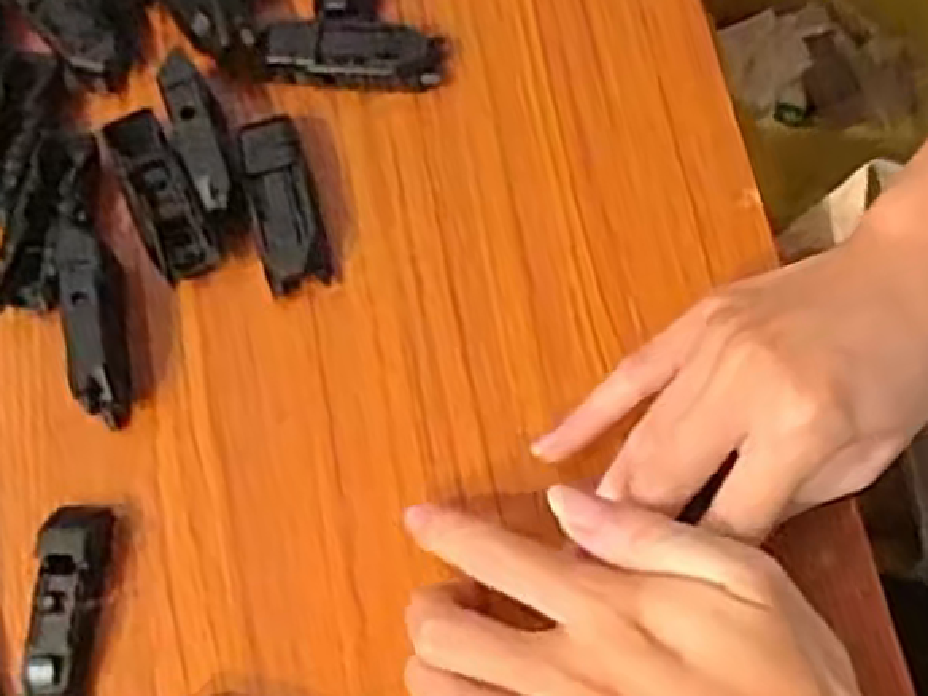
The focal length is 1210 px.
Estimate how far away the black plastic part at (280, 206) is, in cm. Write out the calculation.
Opposite edges: (261, 117), (303, 290)
Real span ≈ 6.0 cm
Apparent span = √((303 - 261)² + (290 - 117)²) = 178 px
Distance from the camera = focal length · real span / apparent span = 1210 · 6.0 / 178 = 40.8 cm
